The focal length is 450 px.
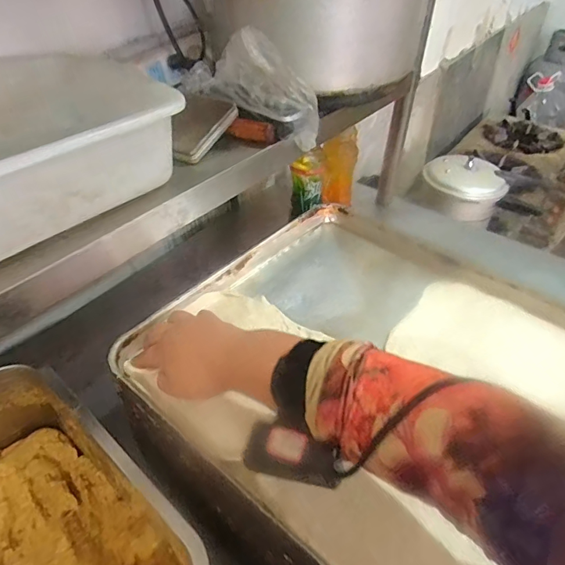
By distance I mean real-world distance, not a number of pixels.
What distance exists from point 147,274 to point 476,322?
0.632m

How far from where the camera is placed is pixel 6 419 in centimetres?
54.0

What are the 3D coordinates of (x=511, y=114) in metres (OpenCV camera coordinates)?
(1.251, -0.920, 2.465)

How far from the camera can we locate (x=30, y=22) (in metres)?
0.602

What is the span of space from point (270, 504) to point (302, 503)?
27 mm

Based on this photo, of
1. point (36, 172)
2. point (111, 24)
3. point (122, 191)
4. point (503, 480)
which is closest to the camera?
point (503, 480)

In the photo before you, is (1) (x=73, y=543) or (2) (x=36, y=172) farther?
(1) (x=73, y=543)

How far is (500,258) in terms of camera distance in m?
0.926

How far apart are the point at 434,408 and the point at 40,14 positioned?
0.685 meters

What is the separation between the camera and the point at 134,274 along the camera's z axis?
2.987ft

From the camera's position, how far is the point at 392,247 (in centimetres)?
63.3

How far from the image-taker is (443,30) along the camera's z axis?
1.692 metres

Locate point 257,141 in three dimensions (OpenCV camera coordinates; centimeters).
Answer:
(-3.2, -17.9, 57.3)

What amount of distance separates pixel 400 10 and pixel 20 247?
0.542m

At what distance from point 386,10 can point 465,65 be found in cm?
157.9

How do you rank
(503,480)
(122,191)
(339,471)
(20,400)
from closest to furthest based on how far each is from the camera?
(503,480) → (339,471) → (122,191) → (20,400)

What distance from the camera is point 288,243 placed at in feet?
2.060

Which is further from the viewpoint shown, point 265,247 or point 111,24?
point 111,24

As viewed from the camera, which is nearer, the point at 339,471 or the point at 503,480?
the point at 503,480

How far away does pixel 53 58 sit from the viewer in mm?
563

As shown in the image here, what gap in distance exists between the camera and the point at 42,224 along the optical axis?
0.401 m

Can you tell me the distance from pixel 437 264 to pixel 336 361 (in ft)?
1.128

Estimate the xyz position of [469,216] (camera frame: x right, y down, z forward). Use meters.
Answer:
(0.643, -0.226, 1.545)
